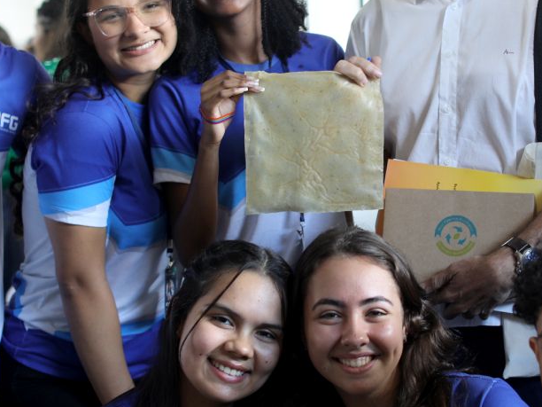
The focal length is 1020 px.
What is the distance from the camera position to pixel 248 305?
89.2 inches

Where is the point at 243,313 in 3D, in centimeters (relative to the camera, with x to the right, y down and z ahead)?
(-6, 24, 226)

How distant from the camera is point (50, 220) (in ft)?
8.40

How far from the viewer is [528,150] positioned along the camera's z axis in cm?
248

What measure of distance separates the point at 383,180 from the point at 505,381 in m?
0.55

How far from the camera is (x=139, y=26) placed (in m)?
2.56

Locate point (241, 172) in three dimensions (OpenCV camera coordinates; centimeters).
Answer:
(-7, -8, 261)

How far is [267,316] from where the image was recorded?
89.7 inches

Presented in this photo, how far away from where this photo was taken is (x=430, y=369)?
2204 mm

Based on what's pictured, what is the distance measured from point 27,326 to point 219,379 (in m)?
0.74

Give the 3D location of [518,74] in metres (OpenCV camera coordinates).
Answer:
(0.61, -0.32, 2.49)

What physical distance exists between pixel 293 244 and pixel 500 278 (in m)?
0.55

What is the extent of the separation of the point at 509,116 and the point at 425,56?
0.28 metres

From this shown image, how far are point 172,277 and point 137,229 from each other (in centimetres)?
22

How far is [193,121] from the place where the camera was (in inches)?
103

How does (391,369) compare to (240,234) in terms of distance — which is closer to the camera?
(391,369)

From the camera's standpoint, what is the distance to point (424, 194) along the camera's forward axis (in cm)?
243

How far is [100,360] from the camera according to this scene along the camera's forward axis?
255 centimetres

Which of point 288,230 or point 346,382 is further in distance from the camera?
point 288,230

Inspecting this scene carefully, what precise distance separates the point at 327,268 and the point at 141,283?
69 cm

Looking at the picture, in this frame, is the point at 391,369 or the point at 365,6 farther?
the point at 365,6
